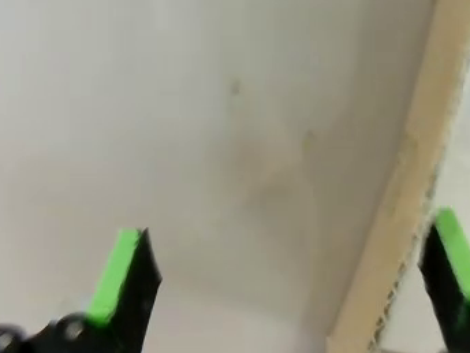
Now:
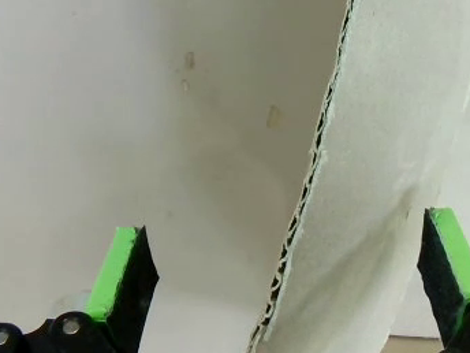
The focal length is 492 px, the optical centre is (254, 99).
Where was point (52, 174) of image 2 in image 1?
[111, 180]
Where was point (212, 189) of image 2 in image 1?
[250, 202]
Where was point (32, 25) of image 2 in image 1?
[100, 51]
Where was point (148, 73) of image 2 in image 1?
[197, 96]
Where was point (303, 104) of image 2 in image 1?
[335, 129]
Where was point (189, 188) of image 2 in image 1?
[229, 200]
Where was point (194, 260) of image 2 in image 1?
[231, 266]
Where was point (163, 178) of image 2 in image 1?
[207, 190]
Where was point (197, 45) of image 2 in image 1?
[241, 73]
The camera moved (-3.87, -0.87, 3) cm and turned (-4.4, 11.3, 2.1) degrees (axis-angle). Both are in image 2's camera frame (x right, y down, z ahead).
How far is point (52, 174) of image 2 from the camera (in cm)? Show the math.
Same point in image 1: (111, 180)
Lens distortion: too large to triangulate
Estimated depth: about 27.7 cm
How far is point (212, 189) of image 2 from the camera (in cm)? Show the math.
Same point in image 1: (250, 202)
Lens distortion: small
Without the rotation = (250, 202) rotated by (4.4, -11.3, -2.1) degrees = (155, 167)
Shift in x = 155 - 212 = -57 px
Pixels from centre = 155 - 254 = -99 px
Depth = (focal length * move right - pixels from centre * move ahead) / shift = (492 * (-3.87) - (-99) * 3) / (-57) = (-1904.04 - (-297)) / (-57) = -1607.04 / (-57) = 28.2 cm
